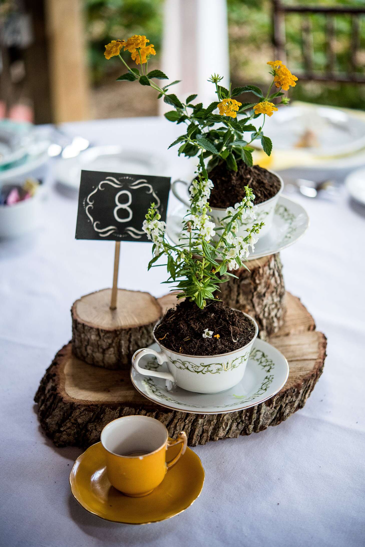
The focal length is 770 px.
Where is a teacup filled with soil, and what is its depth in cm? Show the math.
Pixel: (202, 347)
Opposite edges: (132, 360), (256, 334)
Size in pixels = √((256 - 132)² + (360 - 334)²) = 127 px
Actual size ≈ 11.6 cm
Distance = focal length × actual size / size in pixels = 770 × 11.6 / 127 = 70.3 cm
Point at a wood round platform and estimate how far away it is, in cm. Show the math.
Pixel: (117, 397)
Opposite edges: (39, 413), (323, 365)
Size in pixels = √((323 - 39)² + (413 - 365)²) = 288 px
Actual size ≈ 27.6 cm
Distance = focal length × actual size / size in pixels = 770 × 27.6 / 288 = 73.8 cm
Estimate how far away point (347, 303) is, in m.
0.937
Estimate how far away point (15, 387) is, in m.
0.796
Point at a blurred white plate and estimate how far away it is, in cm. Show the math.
Pixel: (269, 243)
Opposite edges: (166, 230), (307, 226)
Size in pixels = √((307 - 166)² + (230 - 226)²) = 141 px
Actual size ≈ 14.8 cm
Distance = focal length × actual size / size in pixels = 770 × 14.8 / 141 = 80.8 cm
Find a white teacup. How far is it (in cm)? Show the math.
Pixel: (199, 366)
Opposite edges: (134, 366), (245, 366)
Size in pixels = 245 - 134 = 111 px
Actual size ≈ 10.1 cm
Distance = focal length × actual size / size in pixels = 770 × 10.1 / 111 = 70.1 cm
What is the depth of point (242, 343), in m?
0.694
